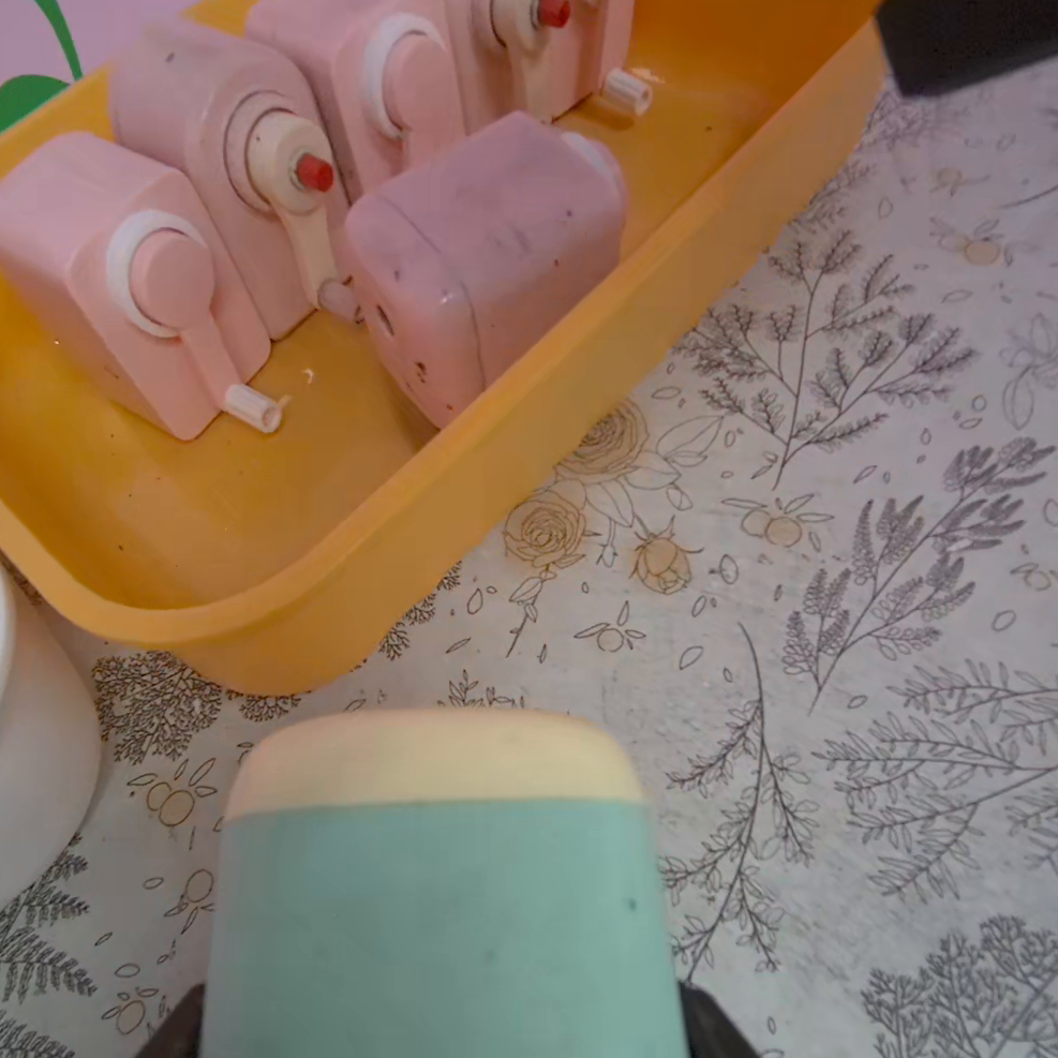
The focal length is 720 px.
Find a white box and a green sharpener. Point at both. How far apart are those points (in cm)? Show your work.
White box: at (13, 718), depth ≈ 16.4 cm
Green sharpener: at (433, 971), depth ≈ 6.9 cm
Difference across the image ≈ 9.9 cm
Depth difference = 16.4 - 6.9 = 9.5 cm
Distance = √(difference across the image² + depth difference²) = √(9.9² + 9.5²) = 13.7 cm
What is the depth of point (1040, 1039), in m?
0.15
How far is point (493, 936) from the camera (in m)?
0.07
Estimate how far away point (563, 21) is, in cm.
25.3
